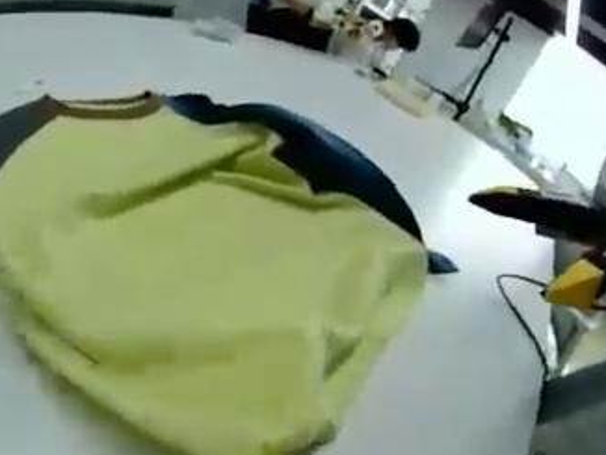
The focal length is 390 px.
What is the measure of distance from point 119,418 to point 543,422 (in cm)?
35.1

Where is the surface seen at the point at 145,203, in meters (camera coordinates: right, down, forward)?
(-0.105, -0.019, 0.252)

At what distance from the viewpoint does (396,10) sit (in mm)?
3846

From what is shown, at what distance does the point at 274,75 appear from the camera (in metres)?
0.789

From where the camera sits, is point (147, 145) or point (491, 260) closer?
point (147, 145)

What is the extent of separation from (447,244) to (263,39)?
1.113 m

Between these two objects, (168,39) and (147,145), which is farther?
(168,39)

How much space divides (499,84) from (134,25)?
5153mm

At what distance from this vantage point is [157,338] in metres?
0.159

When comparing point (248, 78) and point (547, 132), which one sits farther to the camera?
point (547, 132)

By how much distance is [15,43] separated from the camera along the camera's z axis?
0.463m

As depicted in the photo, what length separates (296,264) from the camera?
0.270 meters

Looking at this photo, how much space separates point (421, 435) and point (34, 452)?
200 mm

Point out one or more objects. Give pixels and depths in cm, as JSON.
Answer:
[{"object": "tan collar", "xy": [101, 104], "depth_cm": 35.7}, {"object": "yellow sweater", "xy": [199, 275], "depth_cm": 22.0}]

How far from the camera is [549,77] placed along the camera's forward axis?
4.352 meters

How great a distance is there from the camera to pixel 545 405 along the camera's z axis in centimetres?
30.0

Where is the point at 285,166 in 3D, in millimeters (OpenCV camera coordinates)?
(-15, -55, 347)

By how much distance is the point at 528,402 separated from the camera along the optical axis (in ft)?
0.909
